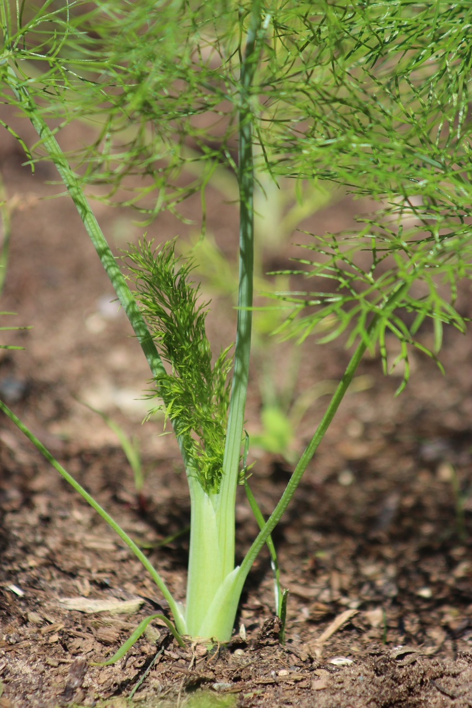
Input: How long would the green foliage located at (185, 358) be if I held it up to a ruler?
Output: 10.4 cm
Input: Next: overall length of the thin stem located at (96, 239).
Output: 16.5 cm
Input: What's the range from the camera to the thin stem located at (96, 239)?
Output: 30.8 cm
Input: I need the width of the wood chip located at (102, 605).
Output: 0.5 cm
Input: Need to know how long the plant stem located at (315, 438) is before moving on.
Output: 13.4 cm
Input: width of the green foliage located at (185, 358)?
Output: 3.1 cm
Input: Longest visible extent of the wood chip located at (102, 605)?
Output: 3.4 cm
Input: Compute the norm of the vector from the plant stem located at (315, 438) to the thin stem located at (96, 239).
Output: 11.2 cm
